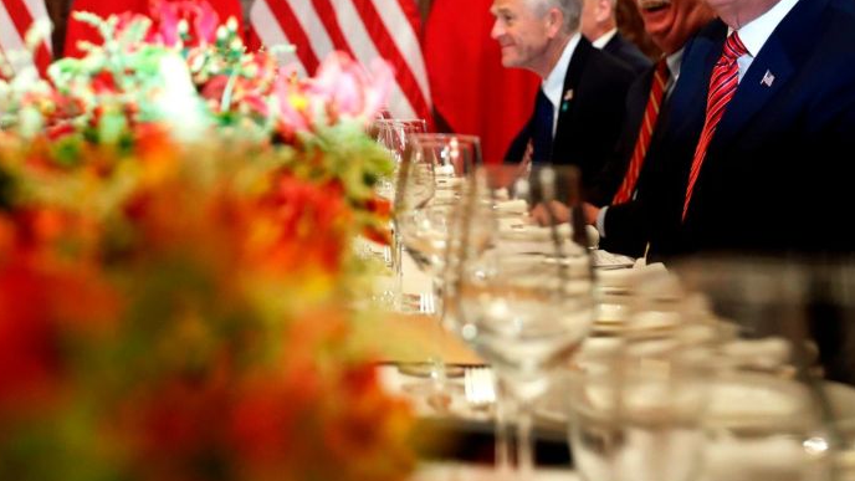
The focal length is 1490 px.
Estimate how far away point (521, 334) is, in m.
1.198
